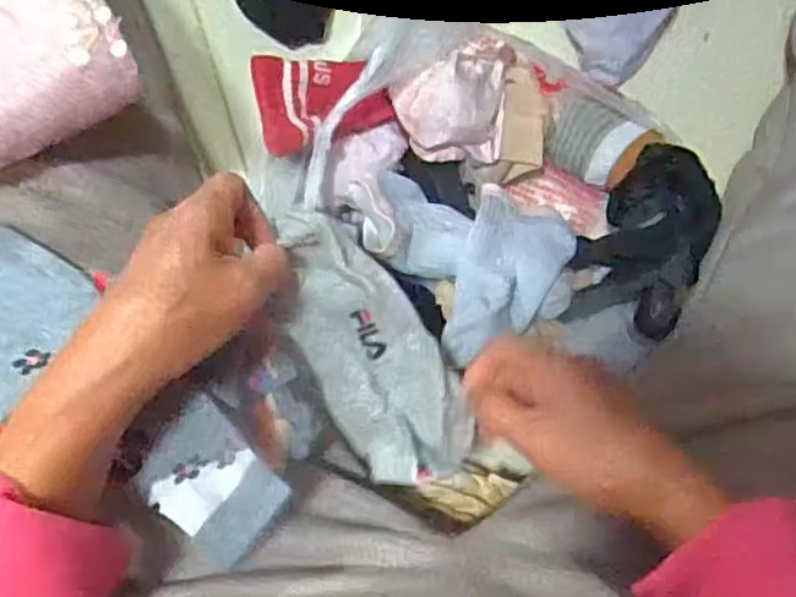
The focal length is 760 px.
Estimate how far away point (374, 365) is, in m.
0.421
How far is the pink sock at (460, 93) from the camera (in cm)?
52.2
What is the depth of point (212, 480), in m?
0.364
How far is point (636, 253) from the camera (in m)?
0.504
